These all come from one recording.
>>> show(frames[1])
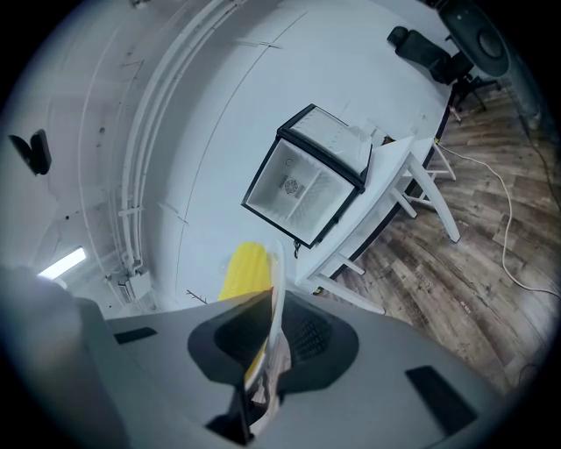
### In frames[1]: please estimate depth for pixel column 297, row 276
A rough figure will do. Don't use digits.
seventy-three centimetres

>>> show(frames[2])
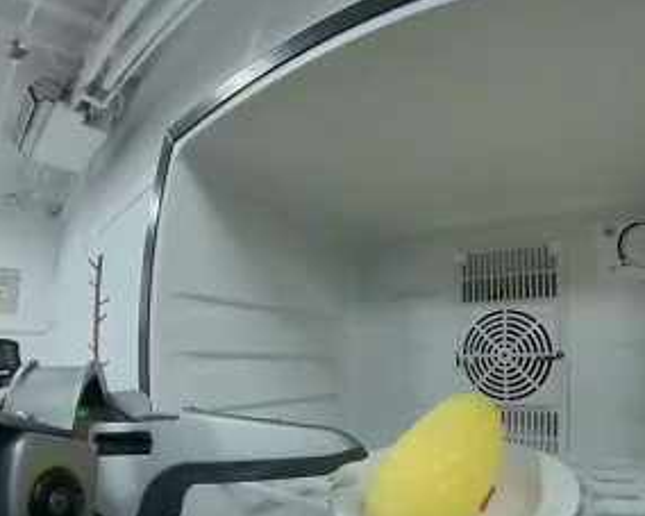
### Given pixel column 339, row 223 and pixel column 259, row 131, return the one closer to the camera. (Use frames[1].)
pixel column 339, row 223

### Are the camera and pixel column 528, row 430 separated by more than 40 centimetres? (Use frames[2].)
nope

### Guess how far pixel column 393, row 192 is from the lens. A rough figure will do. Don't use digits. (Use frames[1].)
eighty-three centimetres

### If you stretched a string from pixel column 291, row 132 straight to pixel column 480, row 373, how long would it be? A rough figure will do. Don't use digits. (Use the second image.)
twenty-four centimetres

